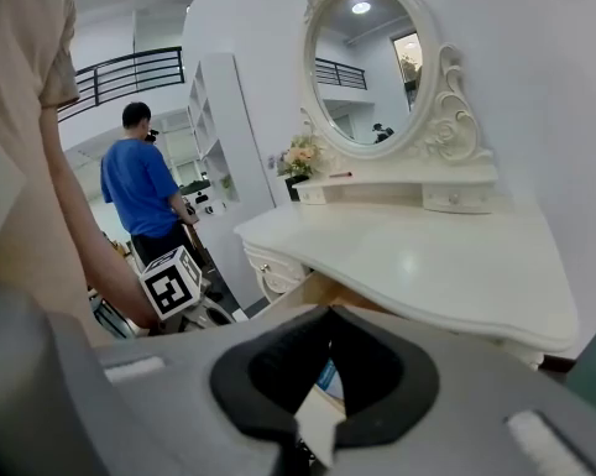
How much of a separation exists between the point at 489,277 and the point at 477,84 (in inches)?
18.69

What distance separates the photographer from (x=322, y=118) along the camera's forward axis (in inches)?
26.34

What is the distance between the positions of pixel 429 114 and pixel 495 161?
0.222m

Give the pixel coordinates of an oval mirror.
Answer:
(366,64)

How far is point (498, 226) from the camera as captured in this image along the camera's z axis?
0.239 meters

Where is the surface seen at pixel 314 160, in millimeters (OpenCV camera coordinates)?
(69, -352, 794)

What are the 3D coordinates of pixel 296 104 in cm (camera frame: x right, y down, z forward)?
(-3.0, -64.1, 77.0)

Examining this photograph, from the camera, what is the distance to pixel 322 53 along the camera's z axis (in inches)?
21.42

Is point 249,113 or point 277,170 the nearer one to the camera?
point 277,170

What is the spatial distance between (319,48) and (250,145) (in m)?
0.878

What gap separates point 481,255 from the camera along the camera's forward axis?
0.212 m

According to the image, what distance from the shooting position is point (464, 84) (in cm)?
25.6

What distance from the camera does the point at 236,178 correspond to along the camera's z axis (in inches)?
51.81

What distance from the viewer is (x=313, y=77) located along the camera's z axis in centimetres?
62.0

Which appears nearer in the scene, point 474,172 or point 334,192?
point 474,172

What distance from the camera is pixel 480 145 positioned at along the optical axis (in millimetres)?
298

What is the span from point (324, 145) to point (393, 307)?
0.695 m
